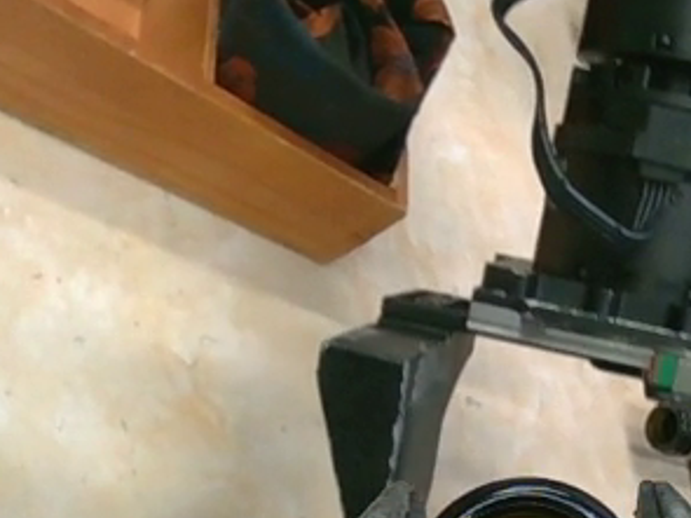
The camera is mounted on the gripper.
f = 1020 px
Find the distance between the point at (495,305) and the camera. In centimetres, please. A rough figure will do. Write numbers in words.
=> twenty-four centimetres
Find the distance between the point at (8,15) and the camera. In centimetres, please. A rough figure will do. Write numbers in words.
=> thirty-one centimetres
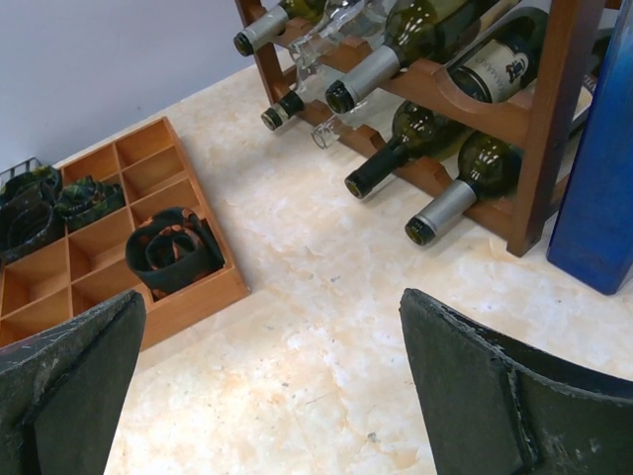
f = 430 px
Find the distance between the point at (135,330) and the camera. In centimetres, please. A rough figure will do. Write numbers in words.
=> thirteen centimetres
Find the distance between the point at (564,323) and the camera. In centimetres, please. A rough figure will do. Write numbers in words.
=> thirty-six centimetres
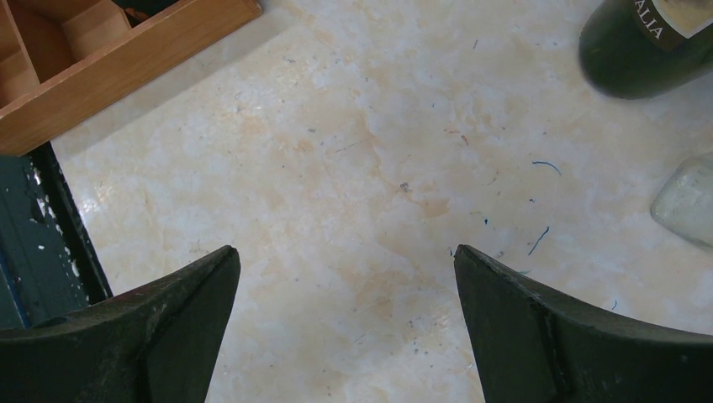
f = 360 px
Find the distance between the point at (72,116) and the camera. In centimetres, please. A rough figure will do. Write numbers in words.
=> thirty-one centimetres
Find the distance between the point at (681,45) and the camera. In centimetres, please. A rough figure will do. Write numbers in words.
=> eighteen centimetres
